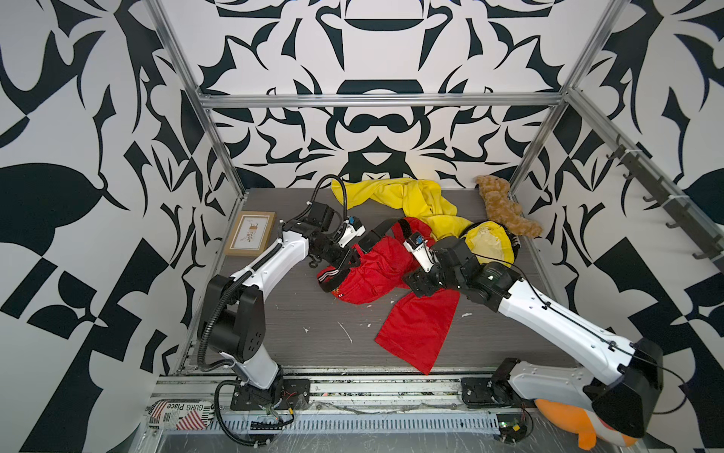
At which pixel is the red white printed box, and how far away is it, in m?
(165, 415), 0.696 m
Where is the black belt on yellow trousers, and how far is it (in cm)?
(516, 247), 102.0 cm
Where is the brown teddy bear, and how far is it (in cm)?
(500, 207), 106.9 cm
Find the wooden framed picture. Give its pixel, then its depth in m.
(250, 234), 1.066 m
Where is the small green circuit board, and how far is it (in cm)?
(513, 427), 71.7 cm
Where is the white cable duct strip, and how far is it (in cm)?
(295, 422), 71.5 cm
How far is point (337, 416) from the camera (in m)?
0.725
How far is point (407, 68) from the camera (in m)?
0.882
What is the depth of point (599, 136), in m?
0.779
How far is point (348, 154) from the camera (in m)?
1.136
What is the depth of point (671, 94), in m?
0.625
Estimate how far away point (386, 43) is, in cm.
82.7
